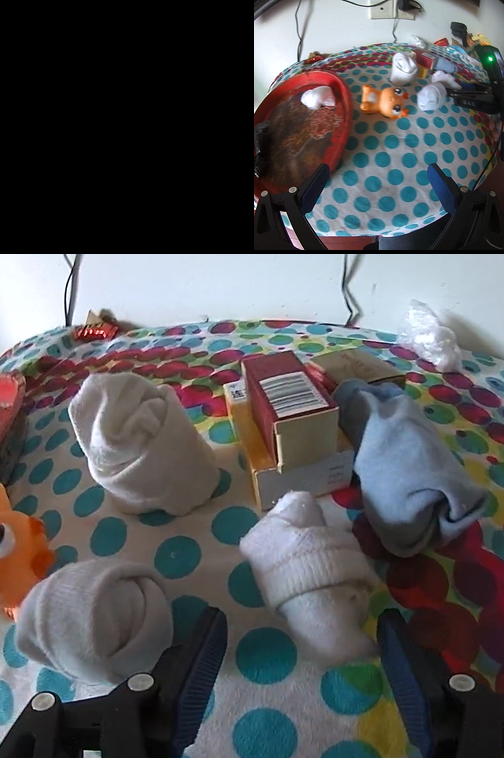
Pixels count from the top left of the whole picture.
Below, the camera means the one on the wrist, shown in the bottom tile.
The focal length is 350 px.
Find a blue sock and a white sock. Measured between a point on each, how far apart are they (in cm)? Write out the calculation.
Blue sock: pixel (411, 482), depth ≈ 12.1 cm
White sock: pixel (312, 567), depth ≈ 10.9 cm
Gap across the image ≈ 4.6 cm
Depth gap = 12.1 - 10.9 = 1.2 cm
Straight-line distance = sqrt(gap across the image^2 + depth gap^2) = sqrt(4.6^2 + 1.2^2) = 4.8 cm
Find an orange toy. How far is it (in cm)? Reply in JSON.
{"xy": [3, 549], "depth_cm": 11.4}
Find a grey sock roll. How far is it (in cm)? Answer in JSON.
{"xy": [95, 618], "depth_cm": 8.7}
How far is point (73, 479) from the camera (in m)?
0.195
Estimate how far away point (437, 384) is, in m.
0.257
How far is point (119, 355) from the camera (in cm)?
30.3
